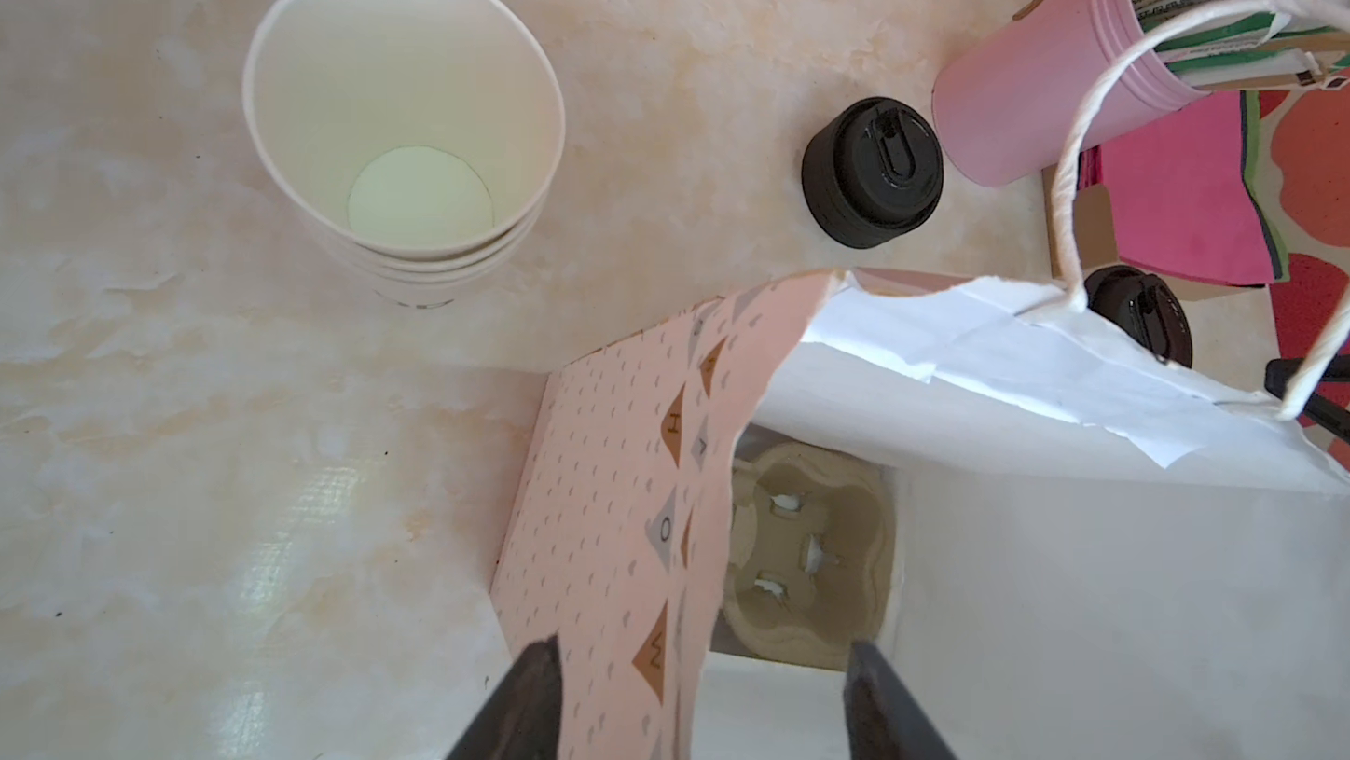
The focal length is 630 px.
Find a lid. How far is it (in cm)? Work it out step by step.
Location: (886, 144)
Endpoints: (888, 99), (888, 227)
Apparent size = 227 − 99 = 128 px
Actual size ≈ 7.8 cm
Depth = focal length × actual size / apparent size = 630 × 7.8 / 128 = 38.4 cm
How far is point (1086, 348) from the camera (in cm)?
13.2
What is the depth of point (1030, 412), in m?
0.179
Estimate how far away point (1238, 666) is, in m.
0.202
